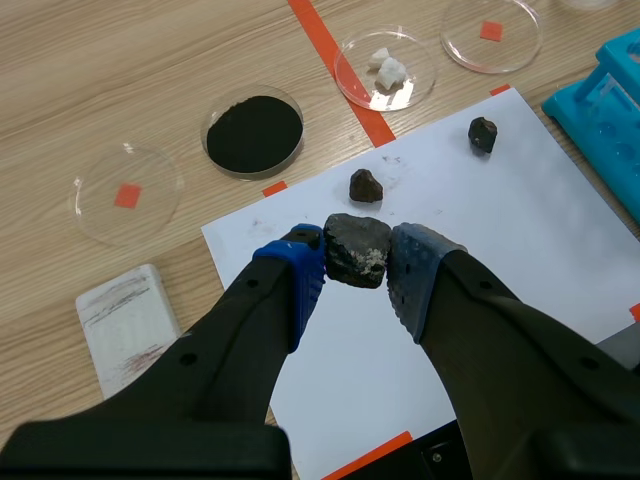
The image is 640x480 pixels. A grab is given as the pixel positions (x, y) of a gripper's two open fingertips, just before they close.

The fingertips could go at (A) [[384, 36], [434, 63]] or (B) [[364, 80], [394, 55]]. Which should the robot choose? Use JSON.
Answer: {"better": "B", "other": "misses"}

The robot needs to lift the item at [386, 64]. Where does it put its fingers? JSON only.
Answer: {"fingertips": [[361, 43], [413, 102]]}

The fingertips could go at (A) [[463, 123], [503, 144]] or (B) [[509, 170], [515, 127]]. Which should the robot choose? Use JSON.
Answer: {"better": "A", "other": "misses"}

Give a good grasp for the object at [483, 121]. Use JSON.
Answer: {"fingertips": [[454, 128], [505, 151]]}

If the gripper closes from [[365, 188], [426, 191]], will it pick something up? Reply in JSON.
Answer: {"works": false, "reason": "finger_hits_object"}

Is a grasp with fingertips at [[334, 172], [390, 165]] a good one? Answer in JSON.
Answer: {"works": false, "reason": "slips"}

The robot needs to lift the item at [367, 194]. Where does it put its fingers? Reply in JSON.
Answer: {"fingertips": [[337, 188], [396, 193]]}

